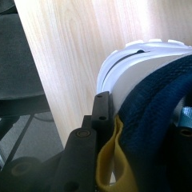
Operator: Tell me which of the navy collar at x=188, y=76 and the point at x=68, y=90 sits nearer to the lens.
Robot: the navy collar at x=188, y=76
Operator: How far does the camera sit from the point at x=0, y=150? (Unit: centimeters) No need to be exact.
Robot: ~125 cm
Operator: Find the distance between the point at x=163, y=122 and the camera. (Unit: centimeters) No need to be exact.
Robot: ~7 cm
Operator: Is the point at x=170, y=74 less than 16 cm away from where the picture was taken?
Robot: yes
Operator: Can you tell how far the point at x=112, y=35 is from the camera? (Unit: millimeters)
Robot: ~245 mm
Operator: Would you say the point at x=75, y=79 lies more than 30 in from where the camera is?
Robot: no
